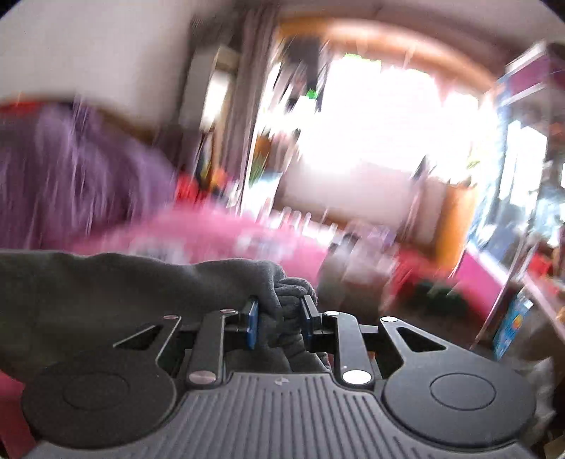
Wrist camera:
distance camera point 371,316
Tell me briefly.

Somewhere near 0.51 m.

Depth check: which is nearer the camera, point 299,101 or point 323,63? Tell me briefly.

I'd say point 323,63.

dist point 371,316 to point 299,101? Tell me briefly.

Approximately 3.04 m.

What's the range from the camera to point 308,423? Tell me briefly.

It's roughly 0.04 m from the lens.

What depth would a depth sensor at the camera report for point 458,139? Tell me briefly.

Its depth is about 2.50 m.

